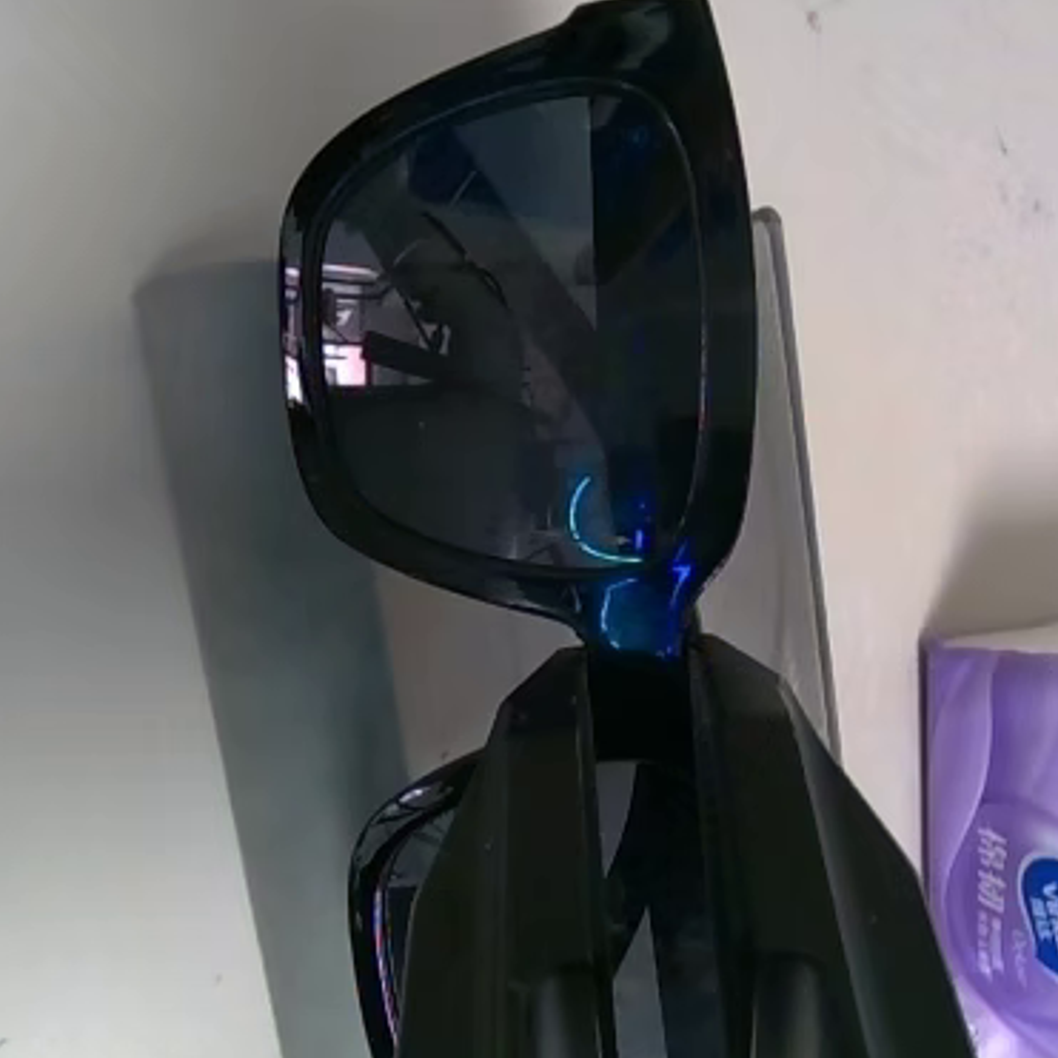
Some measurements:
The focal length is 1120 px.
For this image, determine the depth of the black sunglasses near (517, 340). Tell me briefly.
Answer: The camera sees the black sunglasses near (517, 340) at a depth of 125 millimetres.
